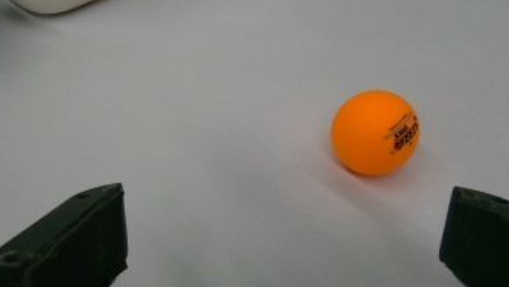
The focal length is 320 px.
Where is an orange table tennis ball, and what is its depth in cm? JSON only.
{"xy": [376, 122], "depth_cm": 13.8}
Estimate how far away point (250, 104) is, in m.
0.196
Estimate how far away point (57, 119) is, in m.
0.198
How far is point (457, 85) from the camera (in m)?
0.195
